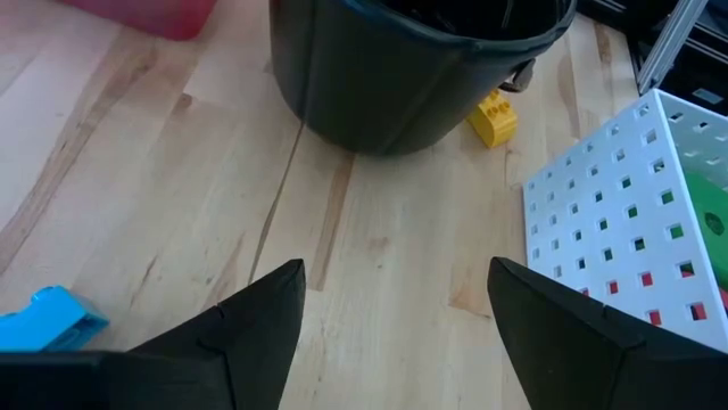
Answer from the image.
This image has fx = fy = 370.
### is point column 440, row 85 further away than 110 mm from cam
Yes or no?
Yes

### is point column 634, row 158 further away than 100 mm from cam
Yes or no?
Yes

### is the blue block at column 46, row 319 further away than 280 mm from cam
Yes or no?
No

### is point column 34, row 88 further away than 500 mm from cam
Yes or no?
No

### is point column 551, row 32 further away than 300 mm from cam
Yes or no?
No

### is point column 408, row 197 further away than 100 mm from cam
Yes or no?
Yes

### How far back from the lens is point column 643, row 140? Answer in mm. Number only.
214

